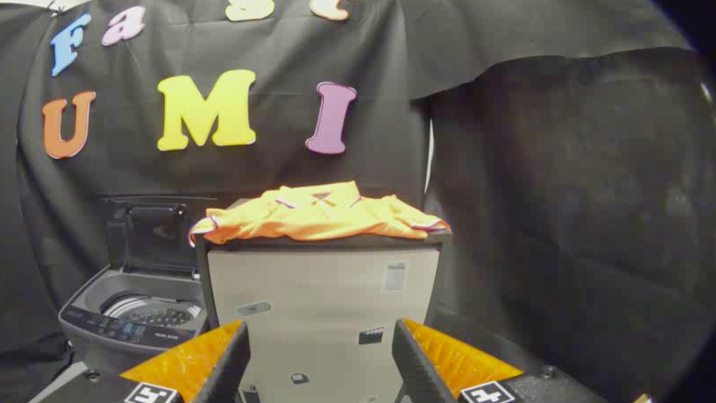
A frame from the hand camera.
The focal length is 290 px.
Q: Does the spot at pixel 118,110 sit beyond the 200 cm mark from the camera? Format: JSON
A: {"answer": false}
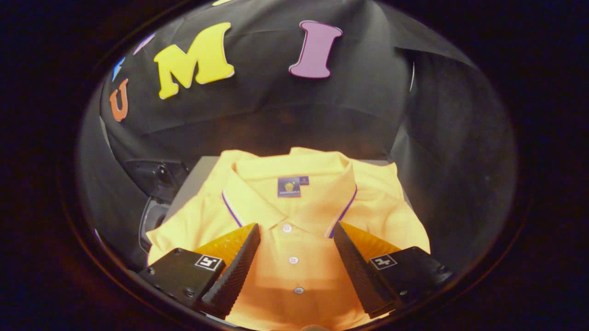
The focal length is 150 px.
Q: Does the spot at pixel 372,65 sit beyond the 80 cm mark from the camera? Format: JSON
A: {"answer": false}
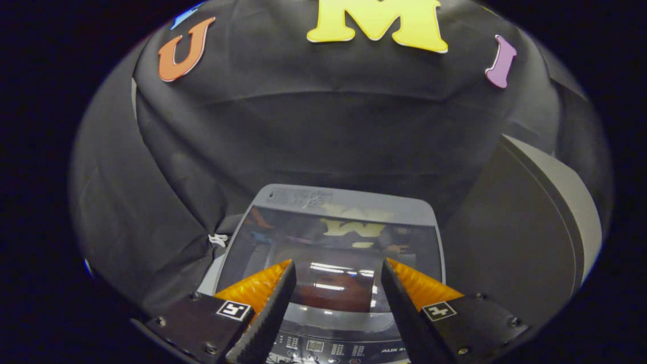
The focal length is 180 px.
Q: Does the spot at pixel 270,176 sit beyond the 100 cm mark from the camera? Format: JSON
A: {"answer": false}
